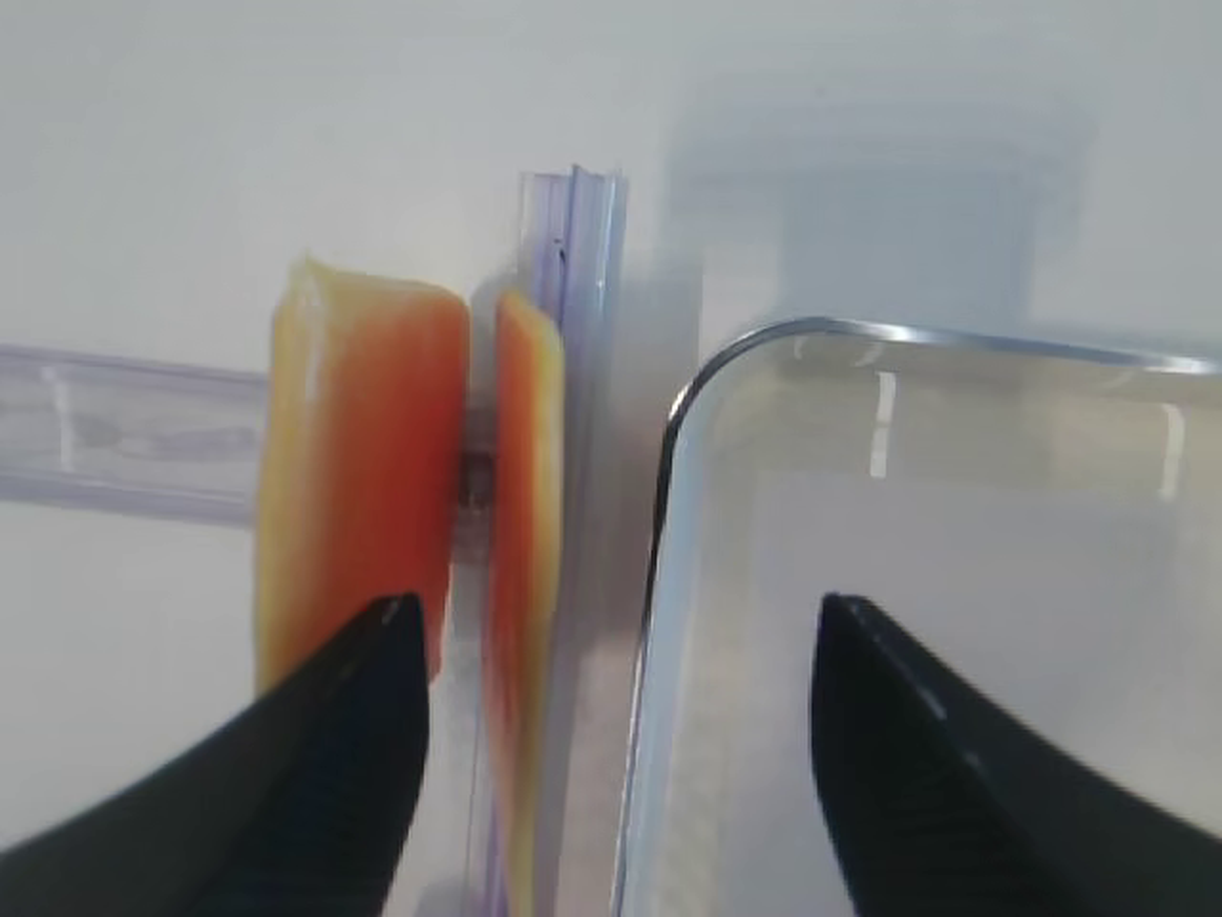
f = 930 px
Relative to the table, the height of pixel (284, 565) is 4 inches.
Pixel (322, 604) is 4 inches above the table.
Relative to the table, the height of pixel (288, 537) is 4 inches.
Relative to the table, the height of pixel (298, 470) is 4 inches.
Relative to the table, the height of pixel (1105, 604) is 0 inches.
